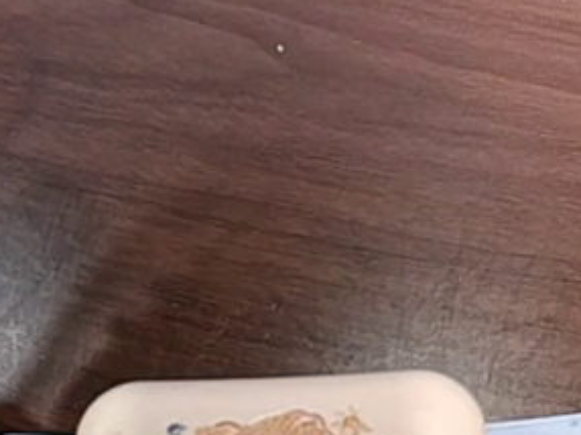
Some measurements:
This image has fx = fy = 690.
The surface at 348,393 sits 8.8 cm from the camera.
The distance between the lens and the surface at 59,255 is 19.3 cm.
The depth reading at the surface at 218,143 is 20.1 cm.
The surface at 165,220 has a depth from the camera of 19.4 cm.
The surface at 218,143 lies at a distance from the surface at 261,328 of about 5.6 cm.
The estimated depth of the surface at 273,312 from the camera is 18.2 cm.
